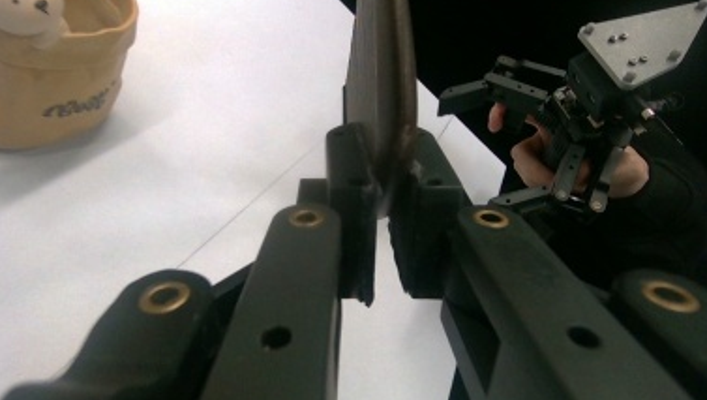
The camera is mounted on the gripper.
[request] I want to know how far point (x=282, y=269) is from the camera. Give it in centimeters. A rough figure will do.
[reply] Roughly 7 cm
[request] Say the depth of point (x=85, y=292). Give it in centimeters. A rough figure will do.
[reply] Roughly 20 cm
[request] Quick sanity check: point (x=254, y=98) more than 20 cm out from the camera? Return a boolean.
[reply] True
[request] How much further away from here is point (x=432, y=350) than point (x=496, y=278)? Give it in centimeters. A rough figure will do.
[reply] Roughly 25 cm
[request] Estimate how far point (x=282, y=269) lies from point (x=496, y=278) in the physical scene. Give it in centimeters. A rough figure will do.
[reply] Roughly 3 cm
